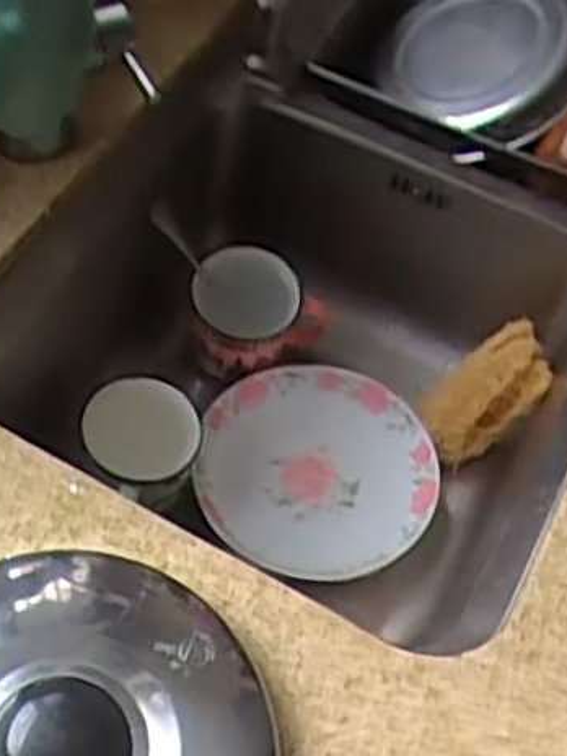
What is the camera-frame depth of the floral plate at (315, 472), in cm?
84.6
